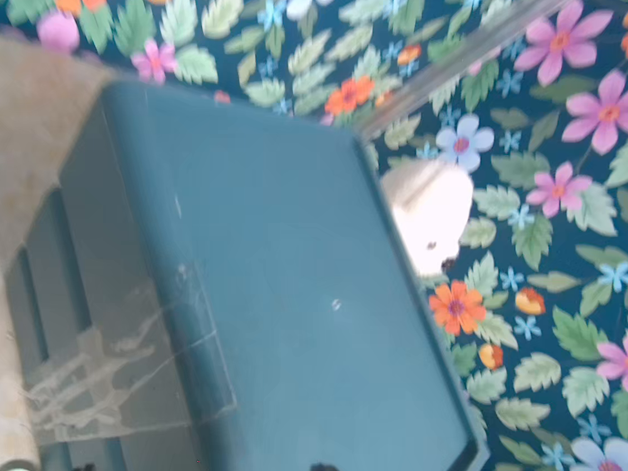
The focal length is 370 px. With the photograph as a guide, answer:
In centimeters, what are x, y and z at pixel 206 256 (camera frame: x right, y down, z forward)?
(-4.0, 0.7, 13.1)

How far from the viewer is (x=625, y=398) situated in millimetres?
658

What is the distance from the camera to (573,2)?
69.8 cm

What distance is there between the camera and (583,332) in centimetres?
68.4

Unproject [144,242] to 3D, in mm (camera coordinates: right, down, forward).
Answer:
(-59, 2, 120)

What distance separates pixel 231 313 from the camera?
13.0 centimetres

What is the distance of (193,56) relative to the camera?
0.496 m

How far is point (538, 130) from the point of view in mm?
720

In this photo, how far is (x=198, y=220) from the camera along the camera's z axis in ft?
0.442

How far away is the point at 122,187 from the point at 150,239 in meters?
0.023

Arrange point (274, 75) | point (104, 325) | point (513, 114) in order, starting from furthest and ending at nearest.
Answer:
1. point (513, 114)
2. point (274, 75)
3. point (104, 325)

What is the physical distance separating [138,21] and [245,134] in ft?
1.144

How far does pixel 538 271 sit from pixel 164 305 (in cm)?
71.5

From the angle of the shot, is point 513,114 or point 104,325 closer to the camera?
point 104,325

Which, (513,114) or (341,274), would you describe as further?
(513,114)

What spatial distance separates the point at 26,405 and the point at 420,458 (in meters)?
0.261

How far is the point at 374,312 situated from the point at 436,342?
6.6cm

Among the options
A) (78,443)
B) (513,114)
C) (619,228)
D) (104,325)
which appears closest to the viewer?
(104,325)

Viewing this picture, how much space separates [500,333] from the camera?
0.737 meters

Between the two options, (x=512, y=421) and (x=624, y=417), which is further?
(x=512, y=421)

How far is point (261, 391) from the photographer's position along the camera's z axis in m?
0.127

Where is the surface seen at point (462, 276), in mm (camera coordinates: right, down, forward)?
(252, 75, 770)
